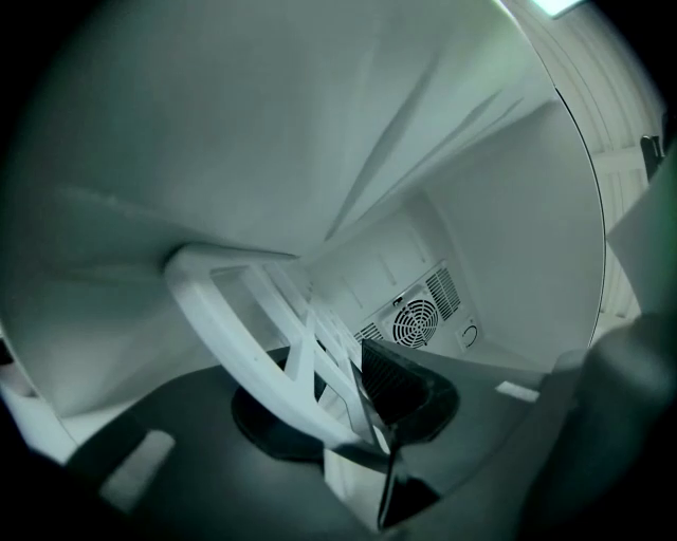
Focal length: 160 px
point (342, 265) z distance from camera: 0.21 metres.
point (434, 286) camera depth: 0.23 metres.
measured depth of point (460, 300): 0.24 metres.
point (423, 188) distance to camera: 0.22 metres.
